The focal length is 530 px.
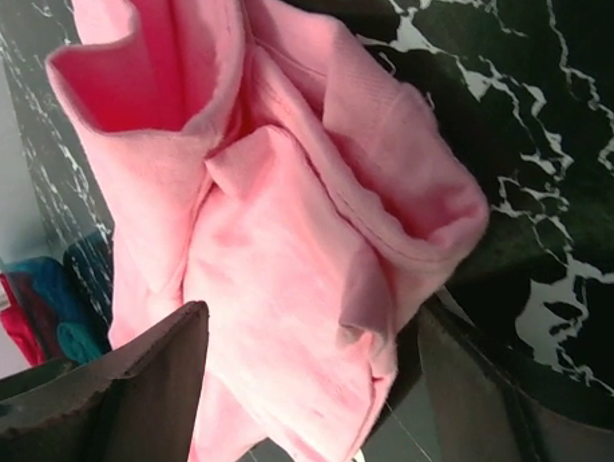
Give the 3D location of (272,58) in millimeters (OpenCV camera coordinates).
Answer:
(-10, -49, 150)

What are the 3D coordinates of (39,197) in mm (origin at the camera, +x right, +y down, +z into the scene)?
(-374, -47, 739)

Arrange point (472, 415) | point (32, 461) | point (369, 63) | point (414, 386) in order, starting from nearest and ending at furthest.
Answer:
point (32, 461)
point (472, 415)
point (369, 63)
point (414, 386)

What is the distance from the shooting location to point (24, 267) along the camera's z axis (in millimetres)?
781

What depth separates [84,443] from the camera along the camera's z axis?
72 mm

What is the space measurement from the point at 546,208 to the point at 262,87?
0.083m

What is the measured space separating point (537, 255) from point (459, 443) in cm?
4.4

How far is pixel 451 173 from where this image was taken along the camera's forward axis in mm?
115

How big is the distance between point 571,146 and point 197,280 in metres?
0.173

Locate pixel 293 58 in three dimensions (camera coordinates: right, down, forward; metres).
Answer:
(-0.004, -0.048, 0.146)

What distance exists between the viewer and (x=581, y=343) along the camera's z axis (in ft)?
0.368

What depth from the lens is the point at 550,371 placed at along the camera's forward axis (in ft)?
0.303

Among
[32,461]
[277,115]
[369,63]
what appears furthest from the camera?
[277,115]

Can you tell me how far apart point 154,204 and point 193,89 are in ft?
0.136

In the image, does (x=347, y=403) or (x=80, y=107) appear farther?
(x=347, y=403)

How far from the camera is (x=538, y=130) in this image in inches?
4.03

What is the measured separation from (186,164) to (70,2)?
217mm

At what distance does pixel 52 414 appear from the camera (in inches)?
2.85

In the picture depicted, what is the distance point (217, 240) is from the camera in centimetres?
19.7

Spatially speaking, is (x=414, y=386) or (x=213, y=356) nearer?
(x=414, y=386)

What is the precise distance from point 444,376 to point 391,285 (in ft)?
0.081

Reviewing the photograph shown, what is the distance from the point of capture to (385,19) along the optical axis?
0.405ft
